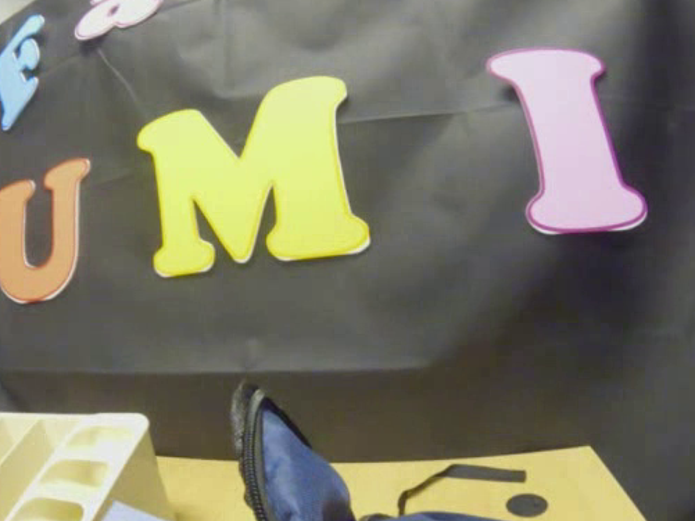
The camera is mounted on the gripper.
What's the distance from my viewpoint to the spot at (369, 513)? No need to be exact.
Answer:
50 cm
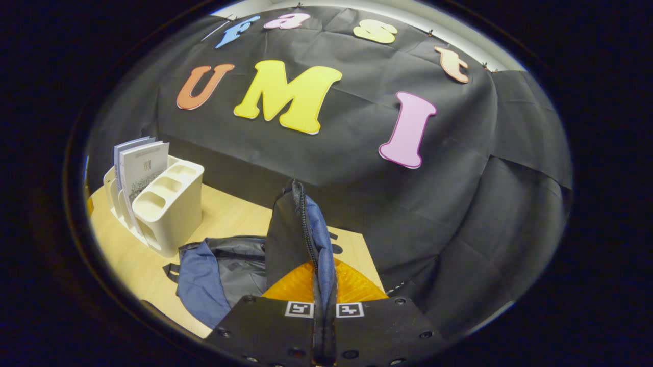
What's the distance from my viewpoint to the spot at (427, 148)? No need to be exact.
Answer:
49 cm
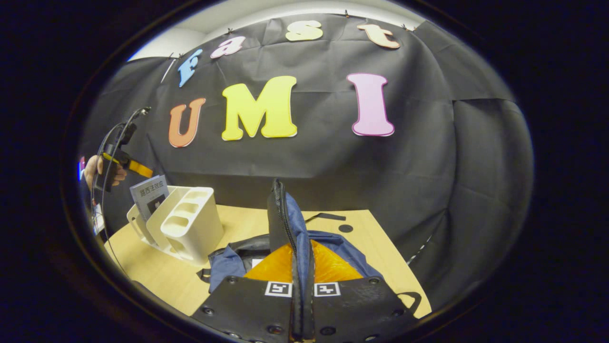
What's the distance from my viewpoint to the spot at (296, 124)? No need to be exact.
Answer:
56 cm
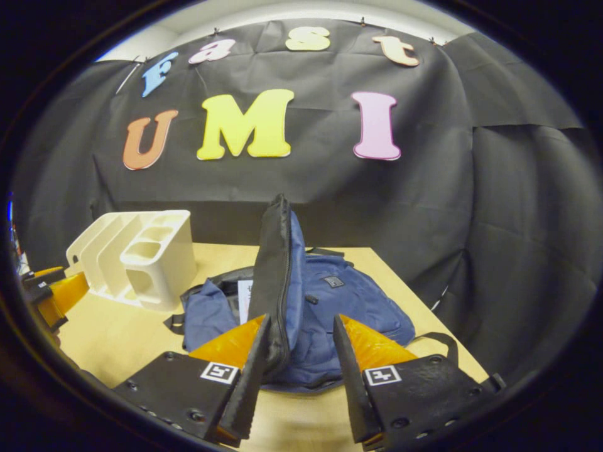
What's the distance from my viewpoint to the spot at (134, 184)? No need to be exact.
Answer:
69 cm
